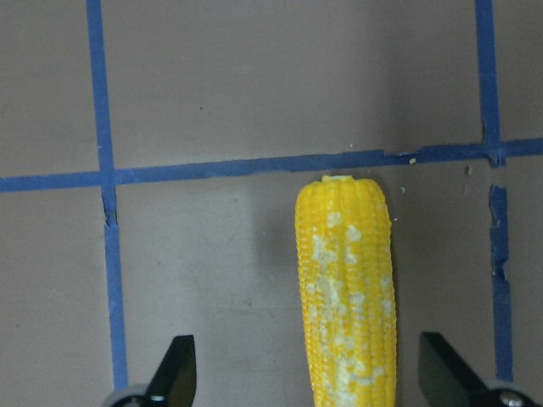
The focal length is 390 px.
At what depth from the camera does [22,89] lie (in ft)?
0.851

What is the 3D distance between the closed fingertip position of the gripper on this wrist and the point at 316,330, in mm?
47

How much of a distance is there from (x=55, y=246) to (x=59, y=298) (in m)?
0.035

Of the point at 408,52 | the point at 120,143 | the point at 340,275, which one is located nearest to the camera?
the point at 340,275

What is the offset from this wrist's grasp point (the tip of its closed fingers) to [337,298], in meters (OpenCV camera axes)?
(0.019, -0.011, 0.038)

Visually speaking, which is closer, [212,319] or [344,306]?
[344,306]

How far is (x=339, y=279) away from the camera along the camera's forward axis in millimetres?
197

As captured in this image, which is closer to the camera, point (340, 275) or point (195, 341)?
point (340, 275)

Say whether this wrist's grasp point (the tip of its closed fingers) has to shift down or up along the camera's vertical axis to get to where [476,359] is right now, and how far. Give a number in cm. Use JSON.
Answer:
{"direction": "down", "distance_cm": 3.5}

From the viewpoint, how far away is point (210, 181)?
249mm

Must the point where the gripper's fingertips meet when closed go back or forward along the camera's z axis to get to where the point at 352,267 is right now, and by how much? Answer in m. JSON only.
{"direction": "forward", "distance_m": 0.035}

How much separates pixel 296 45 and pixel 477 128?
11.8 centimetres

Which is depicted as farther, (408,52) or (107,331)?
(107,331)

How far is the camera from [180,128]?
0.249m

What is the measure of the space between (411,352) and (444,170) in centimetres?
11.2

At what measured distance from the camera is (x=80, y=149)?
25.7 centimetres

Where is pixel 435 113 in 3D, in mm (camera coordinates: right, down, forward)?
(96, -54, 233)

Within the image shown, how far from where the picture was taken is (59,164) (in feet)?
0.850

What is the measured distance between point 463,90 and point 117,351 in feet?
0.892

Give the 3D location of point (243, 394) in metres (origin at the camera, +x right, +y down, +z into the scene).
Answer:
(-0.019, 0.122, 0.252)

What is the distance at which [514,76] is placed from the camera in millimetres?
227

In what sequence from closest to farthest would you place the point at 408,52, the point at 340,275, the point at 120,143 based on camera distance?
the point at 340,275 < the point at 408,52 < the point at 120,143

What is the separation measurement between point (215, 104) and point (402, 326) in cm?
18.0

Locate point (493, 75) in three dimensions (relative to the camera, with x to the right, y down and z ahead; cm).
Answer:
(12.8, -7.5, 22.8)

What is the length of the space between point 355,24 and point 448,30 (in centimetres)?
5.4

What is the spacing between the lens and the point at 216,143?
24.7cm

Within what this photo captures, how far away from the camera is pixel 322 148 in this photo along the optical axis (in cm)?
24.1
